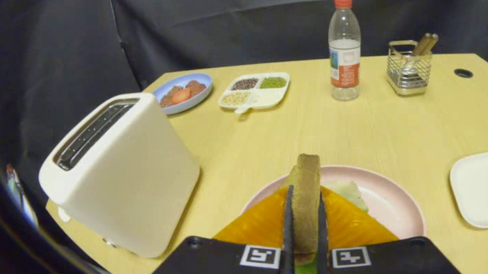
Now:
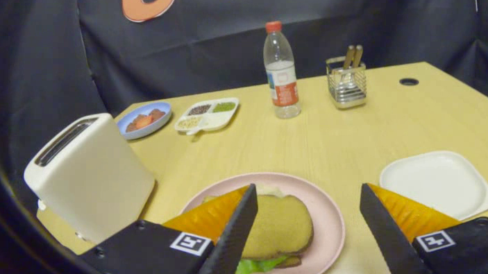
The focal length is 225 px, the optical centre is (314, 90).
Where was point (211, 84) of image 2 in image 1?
[256, 55]
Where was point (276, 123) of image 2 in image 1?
[333, 105]
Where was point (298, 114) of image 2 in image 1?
[356, 98]
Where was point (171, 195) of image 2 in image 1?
[222, 186]
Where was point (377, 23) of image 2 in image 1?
[431, 8]
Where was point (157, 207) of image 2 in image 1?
[204, 200]
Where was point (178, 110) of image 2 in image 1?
[219, 83]
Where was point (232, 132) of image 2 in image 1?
[285, 112]
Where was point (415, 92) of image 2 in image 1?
[470, 85]
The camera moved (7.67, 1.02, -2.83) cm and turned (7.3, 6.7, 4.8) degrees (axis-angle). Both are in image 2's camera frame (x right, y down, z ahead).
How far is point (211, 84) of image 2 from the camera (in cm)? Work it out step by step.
In image 1: (256, 55)
Lens distortion: too large to triangulate
Depth by eye ≈ 81.8 cm
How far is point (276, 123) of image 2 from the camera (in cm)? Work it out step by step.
In image 1: (333, 105)
Lens distortion: too large to triangulate
Depth by eye ≈ 49.1 cm
